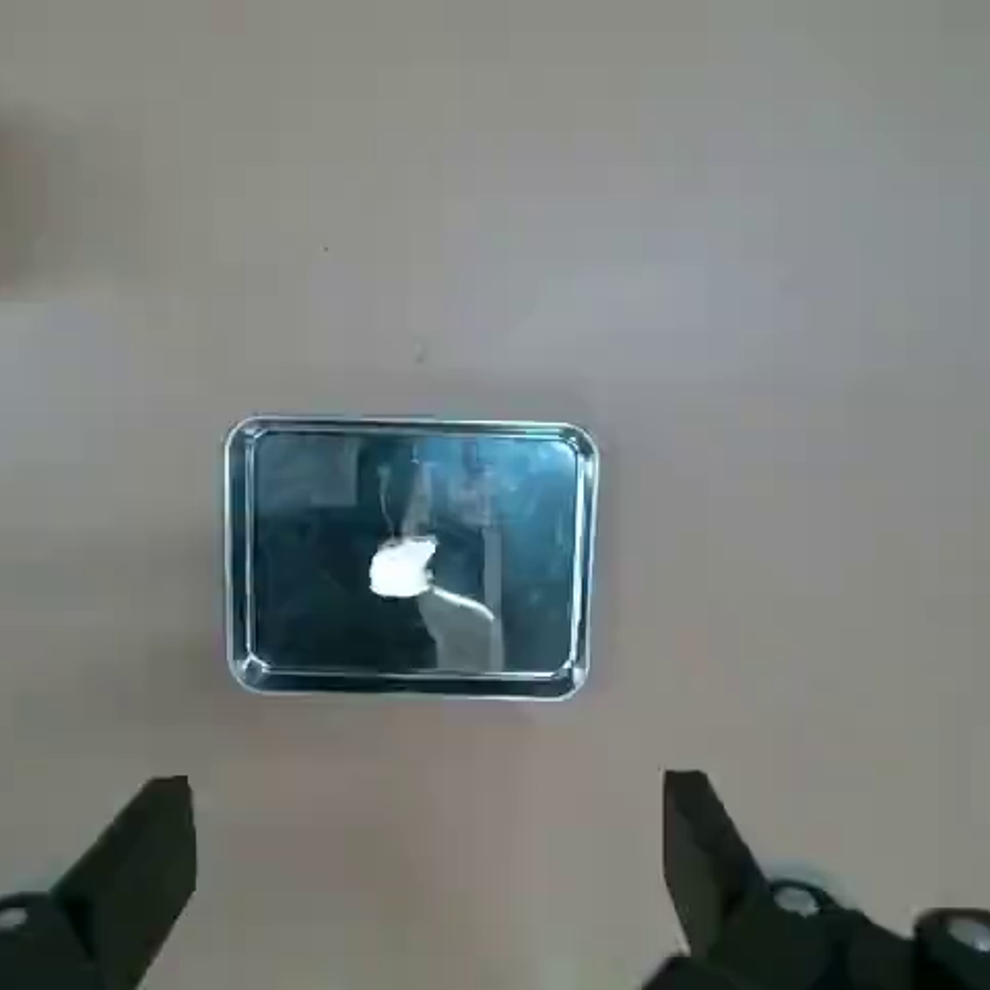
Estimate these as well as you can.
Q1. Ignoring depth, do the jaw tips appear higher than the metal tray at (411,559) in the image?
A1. no

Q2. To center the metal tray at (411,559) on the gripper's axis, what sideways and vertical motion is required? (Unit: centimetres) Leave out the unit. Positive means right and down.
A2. [-4.3, 4.1]

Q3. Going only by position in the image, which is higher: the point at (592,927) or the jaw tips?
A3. the jaw tips

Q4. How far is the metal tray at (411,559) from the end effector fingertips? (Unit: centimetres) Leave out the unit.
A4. 43.6

